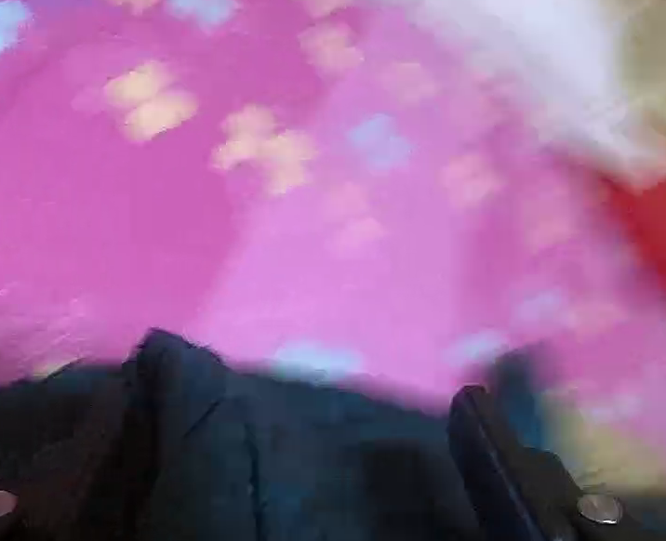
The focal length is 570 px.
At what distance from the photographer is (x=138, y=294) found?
0.583ft

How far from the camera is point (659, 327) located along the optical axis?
1.716 ft

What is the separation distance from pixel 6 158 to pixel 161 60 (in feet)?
0.325

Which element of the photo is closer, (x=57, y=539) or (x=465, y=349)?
(x=57, y=539)

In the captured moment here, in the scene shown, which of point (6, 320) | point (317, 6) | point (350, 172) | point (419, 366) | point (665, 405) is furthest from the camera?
point (665, 405)

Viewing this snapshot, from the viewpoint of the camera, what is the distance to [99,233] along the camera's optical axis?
17.9 centimetres

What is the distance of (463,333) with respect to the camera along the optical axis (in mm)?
286

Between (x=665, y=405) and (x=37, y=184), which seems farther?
(x=665, y=405)

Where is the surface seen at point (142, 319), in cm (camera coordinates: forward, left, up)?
(17.5, 6.0, -1.6)

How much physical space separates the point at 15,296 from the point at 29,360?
0.79 inches

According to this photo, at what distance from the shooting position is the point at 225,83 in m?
0.261

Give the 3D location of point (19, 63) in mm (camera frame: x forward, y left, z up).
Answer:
(186, 119, 80)

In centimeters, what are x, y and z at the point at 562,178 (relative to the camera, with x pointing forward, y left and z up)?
(51.8, -22.2, 8.8)

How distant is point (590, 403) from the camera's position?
1.137ft

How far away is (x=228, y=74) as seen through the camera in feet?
0.876

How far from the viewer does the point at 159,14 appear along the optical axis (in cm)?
25.7

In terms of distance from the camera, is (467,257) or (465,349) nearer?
(465,349)

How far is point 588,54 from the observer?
0.600 meters

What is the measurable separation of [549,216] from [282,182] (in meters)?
0.281

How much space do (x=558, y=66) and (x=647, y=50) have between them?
16.99 inches

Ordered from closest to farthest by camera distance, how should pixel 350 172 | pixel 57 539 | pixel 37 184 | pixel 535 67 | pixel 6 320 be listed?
pixel 57 539 → pixel 6 320 → pixel 37 184 → pixel 350 172 → pixel 535 67

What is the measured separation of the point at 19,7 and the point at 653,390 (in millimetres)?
526

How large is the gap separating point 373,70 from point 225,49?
130mm
